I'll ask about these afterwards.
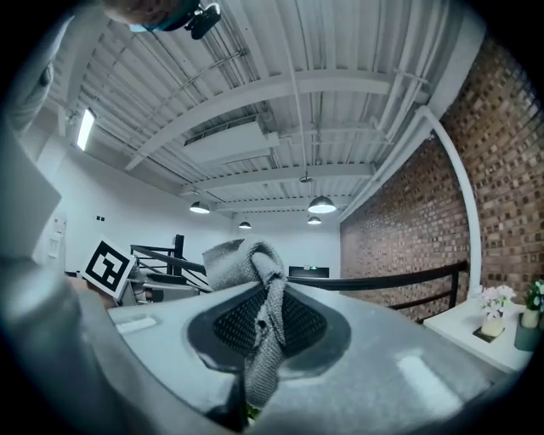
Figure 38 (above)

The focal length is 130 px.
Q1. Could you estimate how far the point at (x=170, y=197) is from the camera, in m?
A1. 3.62

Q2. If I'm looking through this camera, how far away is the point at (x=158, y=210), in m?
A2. 3.24

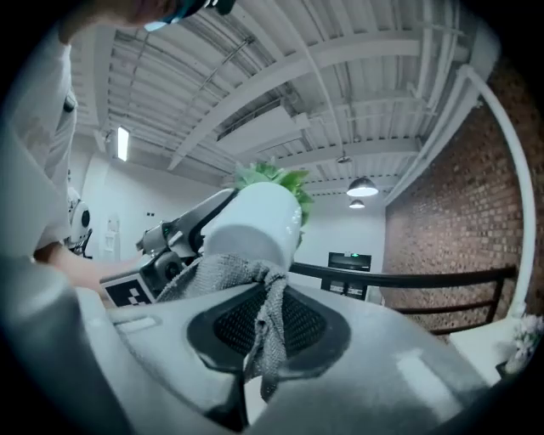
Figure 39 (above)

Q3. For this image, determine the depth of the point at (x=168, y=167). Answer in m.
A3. 2.98

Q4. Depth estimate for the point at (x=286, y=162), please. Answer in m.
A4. 3.01

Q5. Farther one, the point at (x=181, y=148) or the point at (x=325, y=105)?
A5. point at (x=181, y=148)

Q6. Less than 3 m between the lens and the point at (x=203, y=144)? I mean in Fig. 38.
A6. yes

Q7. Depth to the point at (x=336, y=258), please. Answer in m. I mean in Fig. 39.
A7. 5.71

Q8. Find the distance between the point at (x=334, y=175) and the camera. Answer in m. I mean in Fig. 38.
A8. 2.58

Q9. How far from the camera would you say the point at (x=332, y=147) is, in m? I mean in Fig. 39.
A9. 2.40

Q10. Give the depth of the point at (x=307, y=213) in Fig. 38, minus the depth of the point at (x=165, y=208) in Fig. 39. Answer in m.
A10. 2.91

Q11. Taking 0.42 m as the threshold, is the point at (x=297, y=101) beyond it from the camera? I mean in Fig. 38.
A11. yes

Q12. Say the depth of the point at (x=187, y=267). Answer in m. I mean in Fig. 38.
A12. 1.13

